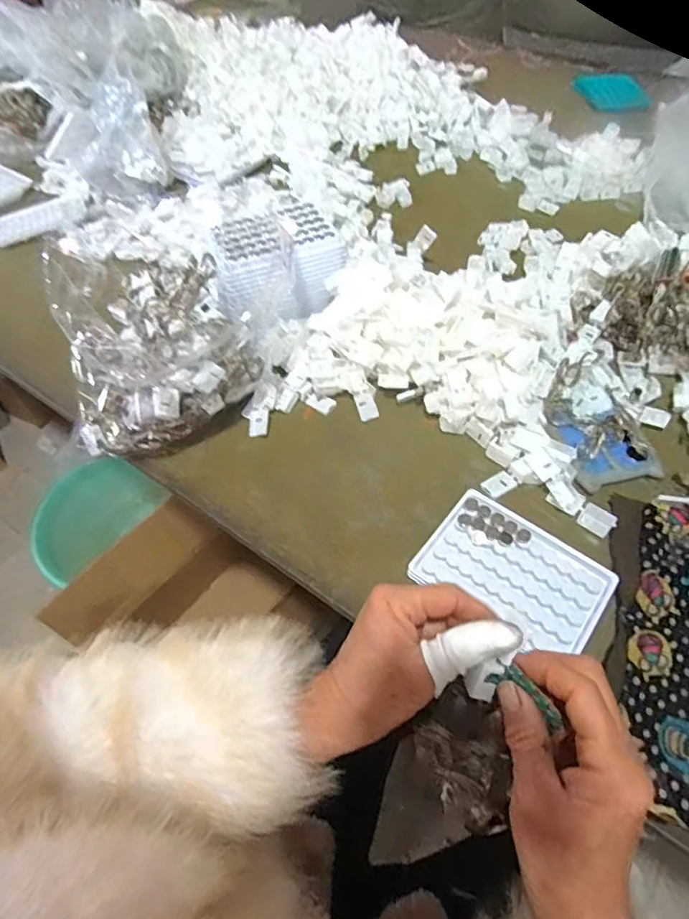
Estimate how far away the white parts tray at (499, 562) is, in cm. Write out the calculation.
Edge pixels: (434, 531), (595, 629)
True size: about 14.6 cm
Size in pixels = sqrt((595 - 434)^2 + (629 - 531)^2) = 188 px
Focal length: about 520 px
Distance = focal length * true size / size in pixels = 520 * 14.6 / 188 = 40.4 cm
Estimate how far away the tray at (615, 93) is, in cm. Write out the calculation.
Edge pixels: (573, 90), (645, 90)
True size: about 13.4 cm
Size in pixels = 645 - 573 = 72 px
Distance = focal length * true size / size in pixels = 520 * 13.4 / 72 = 96.8 cm
